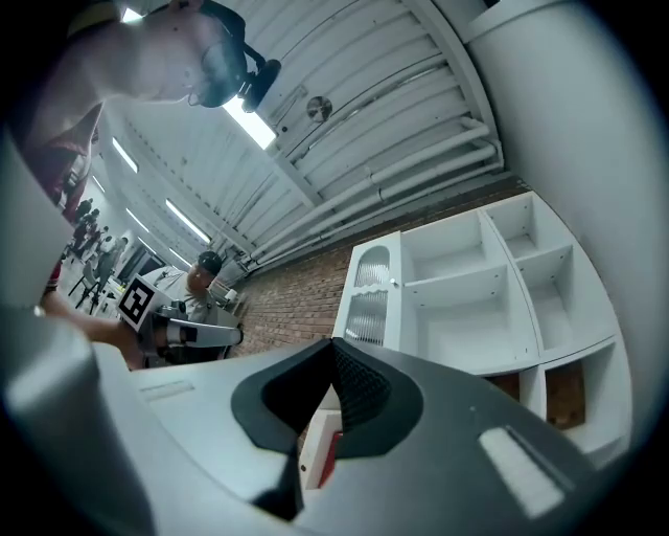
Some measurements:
i need the depth for the small knob @ column 393, row 282
In cm, please.
~62 centimeters
i need the depth for pixel column 293, row 276
In cm, please.
~200 centimeters
i need the depth for the red-brown brick wall @ column 287, row 305
In cm, please.
~167 centimeters
i need the depth for pixel column 297, row 228
In cm, please.
~181 centimeters
